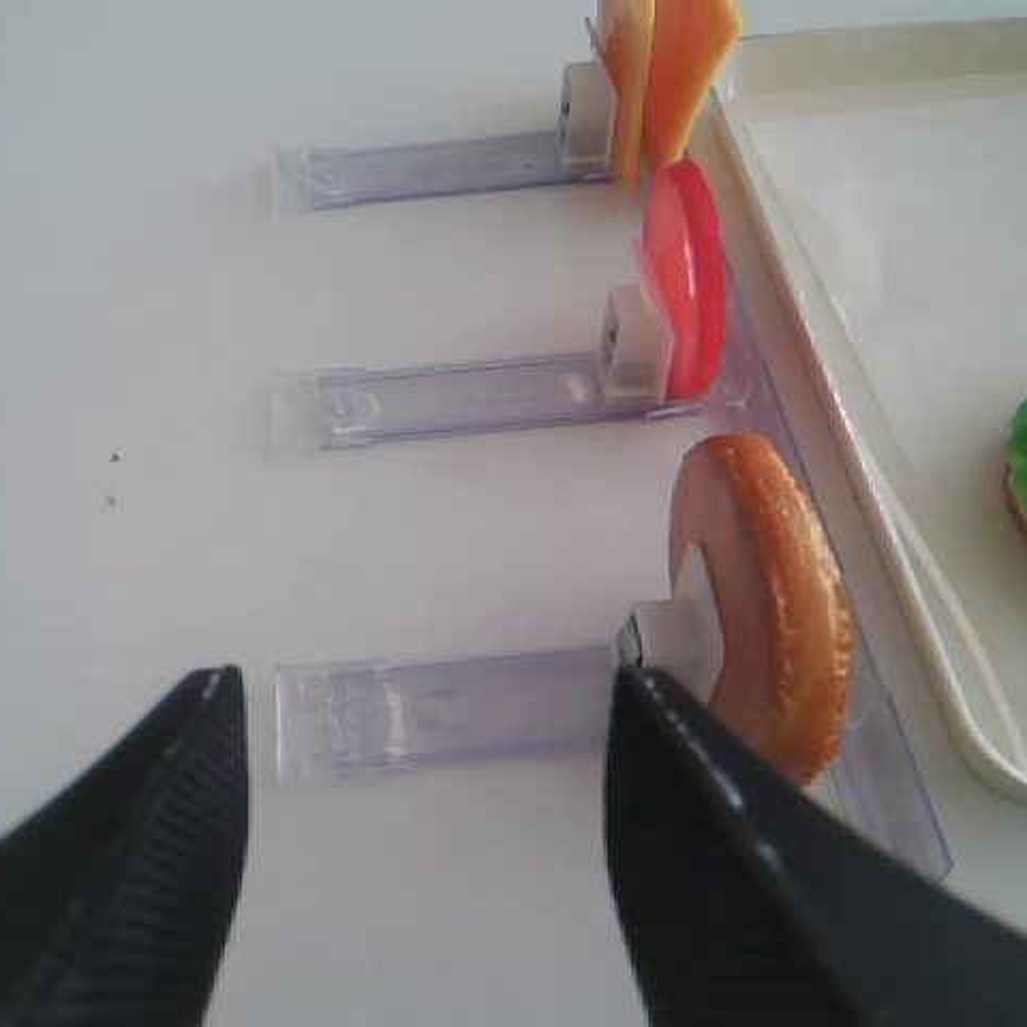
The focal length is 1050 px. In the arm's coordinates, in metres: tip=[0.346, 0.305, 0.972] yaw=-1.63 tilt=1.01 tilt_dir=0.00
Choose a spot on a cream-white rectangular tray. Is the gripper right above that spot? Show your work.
Cream-white rectangular tray: pixel (848, 405)
Where the gripper would land: (487, 1015)
Gap right in the image ≈ 0.143 m
Gap up in the image ≈ 0.200 m
Image right, in the arm's axes = (cos(yaw), sin(yaw)) = (cos(-1.63), sin(-1.63)) = (-0.059, -0.998)
Image up, in the arm's axes = (-sin(yaw), cos(yaw)) = (0.998, -0.059)
Move = gap right × image right + gap up × image up = 0.143 × (-0.059, -0.998) + 0.200 × (0.998, -0.059) = (0.191, -0.155) m
Target = tip + move = (0.346, 0.305) + (0.191, -0.155) = (0.537, 0.150) m
Distance to move = √(0.191² + (-0.155)²) = 0.246 m
Lined up (within 0.02 m)? 0.246 ≥ 0.02, so no
